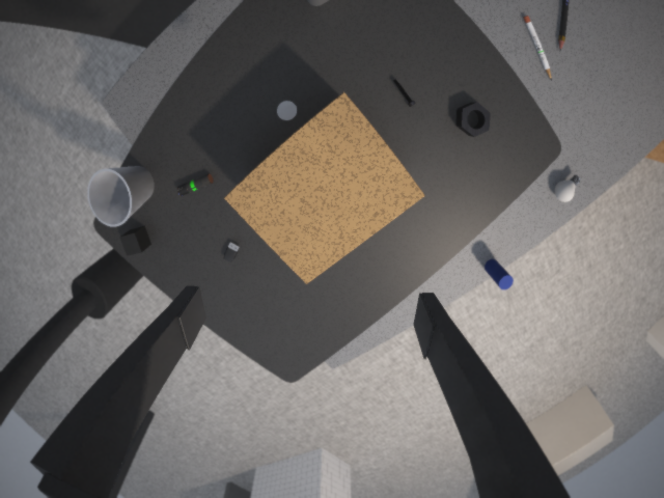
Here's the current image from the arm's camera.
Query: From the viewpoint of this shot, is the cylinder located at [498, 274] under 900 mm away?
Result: Yes.
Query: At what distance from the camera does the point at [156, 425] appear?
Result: 1833 mm.
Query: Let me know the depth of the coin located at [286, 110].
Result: 366 mm.
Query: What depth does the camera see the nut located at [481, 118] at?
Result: 355 mm.
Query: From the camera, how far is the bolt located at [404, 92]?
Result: 350 mm.
